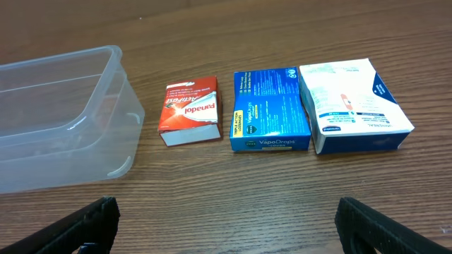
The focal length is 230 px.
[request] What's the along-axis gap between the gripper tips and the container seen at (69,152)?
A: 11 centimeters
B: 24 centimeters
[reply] A
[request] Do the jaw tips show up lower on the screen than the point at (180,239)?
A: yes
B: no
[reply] B
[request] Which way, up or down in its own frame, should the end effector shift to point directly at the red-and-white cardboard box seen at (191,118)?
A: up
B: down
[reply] B
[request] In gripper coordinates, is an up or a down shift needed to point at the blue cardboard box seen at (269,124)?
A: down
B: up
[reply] A
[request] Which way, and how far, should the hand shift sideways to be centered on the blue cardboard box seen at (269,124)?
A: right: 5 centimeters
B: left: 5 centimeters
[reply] A
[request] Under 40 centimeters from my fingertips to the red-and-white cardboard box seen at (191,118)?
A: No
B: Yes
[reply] B
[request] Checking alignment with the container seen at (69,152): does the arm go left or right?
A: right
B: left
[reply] B
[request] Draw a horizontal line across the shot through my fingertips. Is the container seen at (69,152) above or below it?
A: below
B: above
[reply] B
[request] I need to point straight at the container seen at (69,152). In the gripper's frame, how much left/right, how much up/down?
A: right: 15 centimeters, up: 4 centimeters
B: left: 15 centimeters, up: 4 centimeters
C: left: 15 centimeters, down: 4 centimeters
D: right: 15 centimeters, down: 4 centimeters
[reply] C
